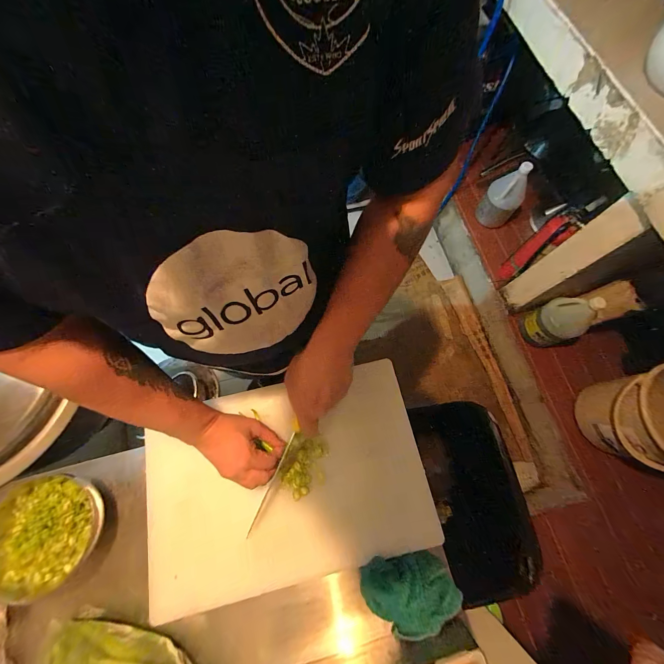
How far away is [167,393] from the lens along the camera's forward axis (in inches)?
13.91

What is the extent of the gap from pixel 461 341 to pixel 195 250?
4.446 ft

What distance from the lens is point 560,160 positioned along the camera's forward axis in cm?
118.4

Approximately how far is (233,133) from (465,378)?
133.2 cm

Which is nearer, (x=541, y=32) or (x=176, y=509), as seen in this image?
(x=176, y=509)

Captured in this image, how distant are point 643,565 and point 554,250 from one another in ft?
4.123

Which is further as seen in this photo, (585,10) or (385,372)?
(585,10)

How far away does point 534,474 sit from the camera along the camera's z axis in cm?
117.4

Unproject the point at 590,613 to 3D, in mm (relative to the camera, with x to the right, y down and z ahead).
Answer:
(790, 860, 862)

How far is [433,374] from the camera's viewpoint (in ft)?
4.544

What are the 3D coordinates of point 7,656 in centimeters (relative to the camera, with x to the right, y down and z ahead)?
(-45.8, 45.8, 39.8)

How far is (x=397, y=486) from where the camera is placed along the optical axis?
1.612 feet

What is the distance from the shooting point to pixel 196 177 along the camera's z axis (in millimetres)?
309

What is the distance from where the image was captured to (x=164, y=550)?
17.10 inches

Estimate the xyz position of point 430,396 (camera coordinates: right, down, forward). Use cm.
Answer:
(47.4, 31.1, 136.1)

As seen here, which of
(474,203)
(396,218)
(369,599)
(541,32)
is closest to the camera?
(396,218)

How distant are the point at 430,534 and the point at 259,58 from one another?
64.5 centimetres

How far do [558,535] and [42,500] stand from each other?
4.755 ft

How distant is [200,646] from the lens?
447 millimetres

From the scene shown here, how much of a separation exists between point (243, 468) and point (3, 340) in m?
0.287

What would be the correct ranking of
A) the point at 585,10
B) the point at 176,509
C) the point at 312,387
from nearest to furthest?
the point at 312,387
the point at 176,509
the point at 585,10

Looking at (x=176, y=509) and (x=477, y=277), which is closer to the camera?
(x=176, y=509)

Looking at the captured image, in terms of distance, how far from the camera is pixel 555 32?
0.782 m
